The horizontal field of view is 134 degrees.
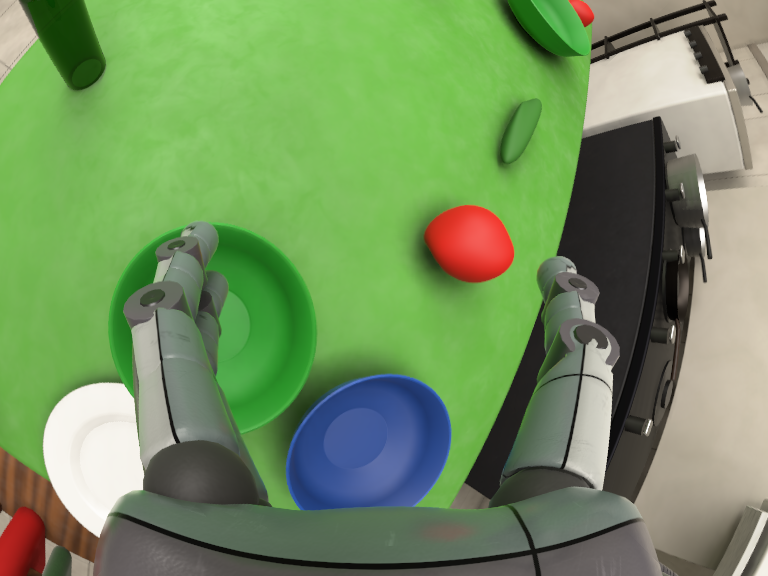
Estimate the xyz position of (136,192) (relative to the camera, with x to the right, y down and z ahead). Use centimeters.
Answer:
(-27.6, -10.6, 28.2)

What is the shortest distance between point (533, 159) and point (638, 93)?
1575 mm

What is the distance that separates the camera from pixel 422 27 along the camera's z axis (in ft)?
1.487

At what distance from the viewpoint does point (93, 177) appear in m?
0.253

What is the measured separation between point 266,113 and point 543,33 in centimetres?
65.6

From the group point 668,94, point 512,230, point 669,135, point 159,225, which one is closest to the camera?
point 159,225

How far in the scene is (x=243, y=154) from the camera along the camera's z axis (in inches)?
13.33

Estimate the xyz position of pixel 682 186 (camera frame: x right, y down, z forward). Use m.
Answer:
(1.153, -0.392, 0.848)

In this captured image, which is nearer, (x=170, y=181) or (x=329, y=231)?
(x=170, y=181)

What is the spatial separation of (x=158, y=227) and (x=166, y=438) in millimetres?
348

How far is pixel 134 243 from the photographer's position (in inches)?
11.20

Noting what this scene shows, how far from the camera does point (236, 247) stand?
11.86 inches

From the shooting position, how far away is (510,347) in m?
0.549

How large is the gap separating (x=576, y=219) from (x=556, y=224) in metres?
0.883

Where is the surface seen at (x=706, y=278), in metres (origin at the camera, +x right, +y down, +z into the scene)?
(1.438, -0.042, 0.955)

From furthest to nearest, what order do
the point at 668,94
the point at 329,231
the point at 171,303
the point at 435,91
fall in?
the point at 668,94 > the point at 435,91 > the point at 329,231 > the point at 171,303

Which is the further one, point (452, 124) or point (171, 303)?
point (452, 124)

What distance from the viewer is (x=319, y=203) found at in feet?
1.263

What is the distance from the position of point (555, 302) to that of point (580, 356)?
1.32 inches

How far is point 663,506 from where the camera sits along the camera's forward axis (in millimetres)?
776

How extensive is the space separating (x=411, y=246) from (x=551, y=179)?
0.398 m

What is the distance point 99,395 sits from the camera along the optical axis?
0.819ft

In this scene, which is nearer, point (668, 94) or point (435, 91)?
point (435, 91)
